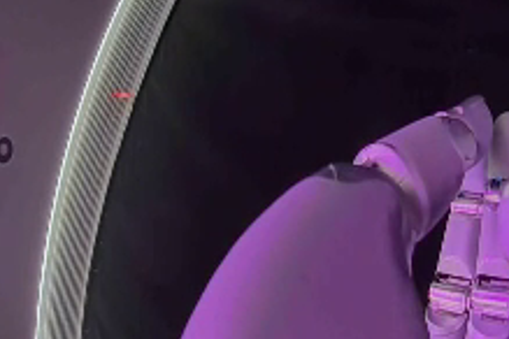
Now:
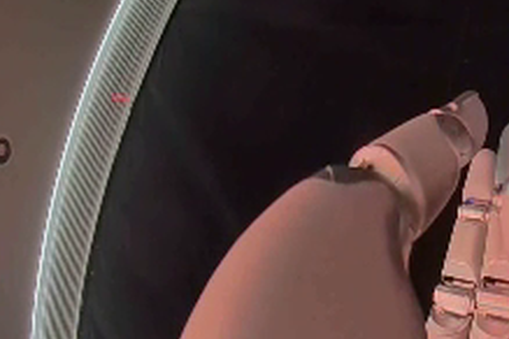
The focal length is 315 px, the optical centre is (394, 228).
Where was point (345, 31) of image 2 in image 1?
[347, 21]
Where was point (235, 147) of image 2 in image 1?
[239, 140]
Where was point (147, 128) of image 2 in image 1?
[149, 125]
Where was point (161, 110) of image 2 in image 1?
[163, 106]
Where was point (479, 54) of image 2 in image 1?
[483, 41]
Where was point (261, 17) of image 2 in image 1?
[263, 11]
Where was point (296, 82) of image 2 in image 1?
[299, 73]
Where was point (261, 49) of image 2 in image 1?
[263, 43]
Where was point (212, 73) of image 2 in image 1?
[214, 67]
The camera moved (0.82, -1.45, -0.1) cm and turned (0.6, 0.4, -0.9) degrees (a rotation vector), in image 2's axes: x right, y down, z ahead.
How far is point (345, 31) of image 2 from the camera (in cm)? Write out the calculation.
In image 1: (347, 21)
Lens distortion: too large to triangulate
Estimated depth ≈ 74.3 cm
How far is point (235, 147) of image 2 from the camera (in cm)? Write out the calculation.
In image 1: (239, 140)
Lens distortion: too large to triangulate
Estimated depth ≈ 80.1 cm
